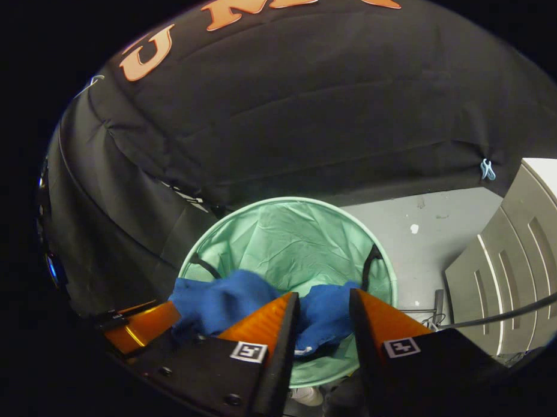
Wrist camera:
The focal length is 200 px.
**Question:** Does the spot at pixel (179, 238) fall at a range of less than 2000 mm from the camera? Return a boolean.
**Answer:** true

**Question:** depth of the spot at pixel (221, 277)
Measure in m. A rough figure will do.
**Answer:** 0.38 m

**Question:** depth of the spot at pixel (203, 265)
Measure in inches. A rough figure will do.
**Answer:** 14 in

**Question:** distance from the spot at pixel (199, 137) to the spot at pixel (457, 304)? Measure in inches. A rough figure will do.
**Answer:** 49 in

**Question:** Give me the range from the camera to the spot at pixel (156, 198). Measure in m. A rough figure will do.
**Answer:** 0.85 m

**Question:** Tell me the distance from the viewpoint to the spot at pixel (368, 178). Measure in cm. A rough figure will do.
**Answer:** 83 cm

